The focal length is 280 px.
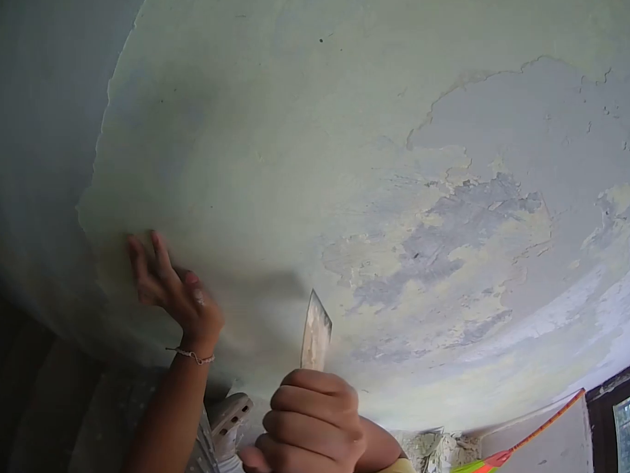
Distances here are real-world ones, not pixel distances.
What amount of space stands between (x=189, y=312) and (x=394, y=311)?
252 mm

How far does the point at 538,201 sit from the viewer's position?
0.611 ft

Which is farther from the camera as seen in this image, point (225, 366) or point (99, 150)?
point (225, 366)

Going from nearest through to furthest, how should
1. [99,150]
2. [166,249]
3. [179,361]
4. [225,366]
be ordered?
1. [99,150]
2. [166,249]
3. [179,361]
4. [225,366]

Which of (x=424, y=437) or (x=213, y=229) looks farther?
(x=424, y=437)

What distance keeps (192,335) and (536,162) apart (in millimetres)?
426

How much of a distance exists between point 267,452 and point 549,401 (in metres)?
1.083

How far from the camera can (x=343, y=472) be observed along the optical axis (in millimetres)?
135

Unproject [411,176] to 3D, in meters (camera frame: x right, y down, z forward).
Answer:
(0.072, -0.046, 0.201)

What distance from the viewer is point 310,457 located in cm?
12.6

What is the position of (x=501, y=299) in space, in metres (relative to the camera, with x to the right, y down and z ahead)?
(0.218, 0.071, 0.274)

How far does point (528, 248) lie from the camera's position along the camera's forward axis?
22.0cm

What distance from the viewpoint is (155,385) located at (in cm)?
32.3

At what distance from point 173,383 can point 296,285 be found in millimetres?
235

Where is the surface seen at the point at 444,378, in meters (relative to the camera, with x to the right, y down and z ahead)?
(0.240, 0.260, 0.437)

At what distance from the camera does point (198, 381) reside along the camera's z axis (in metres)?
0.320

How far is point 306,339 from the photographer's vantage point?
0.219 m

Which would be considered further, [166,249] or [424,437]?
[424,437]

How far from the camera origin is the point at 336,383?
17.6 cm

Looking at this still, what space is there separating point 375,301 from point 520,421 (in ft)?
3.613

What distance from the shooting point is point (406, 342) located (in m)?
0.357

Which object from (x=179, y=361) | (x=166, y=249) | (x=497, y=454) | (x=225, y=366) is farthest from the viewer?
(x=497, y=454)

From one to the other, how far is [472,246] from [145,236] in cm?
34.8
